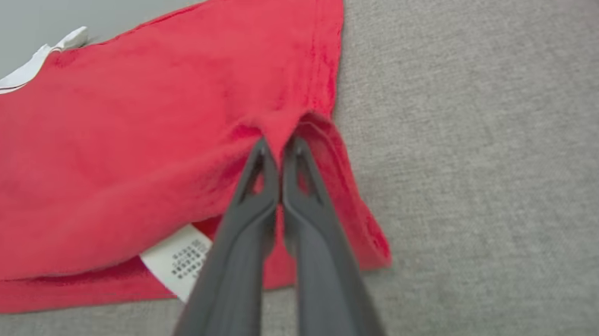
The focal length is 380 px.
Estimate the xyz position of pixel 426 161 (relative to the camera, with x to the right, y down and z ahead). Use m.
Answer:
(0.049, -0.003, 0.145)

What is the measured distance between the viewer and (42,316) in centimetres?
17.9

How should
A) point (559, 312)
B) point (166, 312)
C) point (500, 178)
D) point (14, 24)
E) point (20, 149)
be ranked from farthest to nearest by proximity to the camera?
point (14, 24) > point (20, 149) > point (166, 312) > point (500, 178) > point (559, 312)

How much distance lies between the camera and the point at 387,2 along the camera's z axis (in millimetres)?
204

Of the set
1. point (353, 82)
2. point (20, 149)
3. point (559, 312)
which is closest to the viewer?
point (559, 312)

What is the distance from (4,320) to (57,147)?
0.108 metres

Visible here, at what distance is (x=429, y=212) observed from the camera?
5.33 inches

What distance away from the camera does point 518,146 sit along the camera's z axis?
0.136m

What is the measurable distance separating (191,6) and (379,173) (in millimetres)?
225

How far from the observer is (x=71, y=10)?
0.629m

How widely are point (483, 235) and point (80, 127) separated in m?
0.247

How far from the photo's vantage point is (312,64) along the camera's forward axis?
0.191 meters

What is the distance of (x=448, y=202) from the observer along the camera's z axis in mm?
135

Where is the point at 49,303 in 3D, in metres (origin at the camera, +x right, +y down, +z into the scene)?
(-0.120, 0.065, 0.178)

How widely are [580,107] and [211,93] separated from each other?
0.174m

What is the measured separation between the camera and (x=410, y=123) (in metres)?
0.156

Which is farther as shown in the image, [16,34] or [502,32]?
[16,34]

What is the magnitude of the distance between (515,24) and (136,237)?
0.186 m

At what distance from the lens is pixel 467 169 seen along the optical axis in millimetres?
138

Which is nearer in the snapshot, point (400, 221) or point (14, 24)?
point (400, 221)

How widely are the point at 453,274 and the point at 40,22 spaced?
80.9 centimetres

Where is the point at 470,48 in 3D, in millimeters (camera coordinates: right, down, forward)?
(77, -54, 165)

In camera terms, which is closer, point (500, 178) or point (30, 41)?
point (500, 178)
